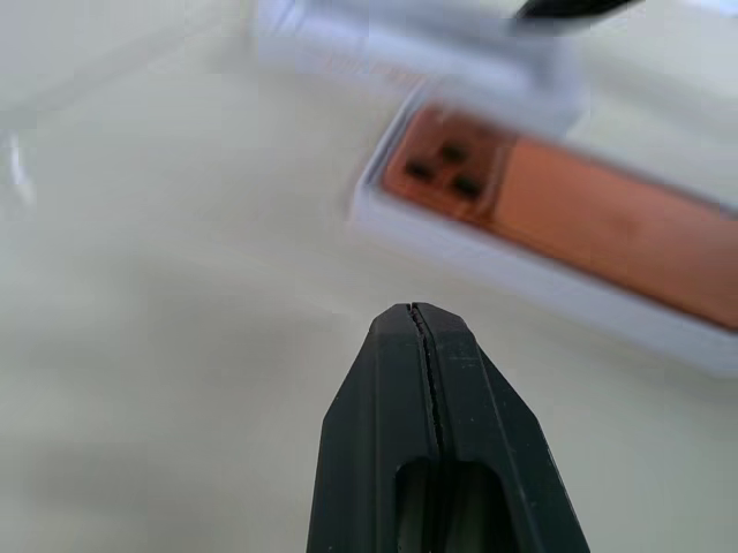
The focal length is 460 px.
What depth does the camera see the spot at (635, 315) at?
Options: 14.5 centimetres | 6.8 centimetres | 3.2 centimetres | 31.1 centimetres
14.5 centimetres
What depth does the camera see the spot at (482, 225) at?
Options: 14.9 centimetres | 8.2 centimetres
14.9 centimetres
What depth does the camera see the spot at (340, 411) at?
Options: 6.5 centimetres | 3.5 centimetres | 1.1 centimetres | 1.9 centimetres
6.5 centimetres
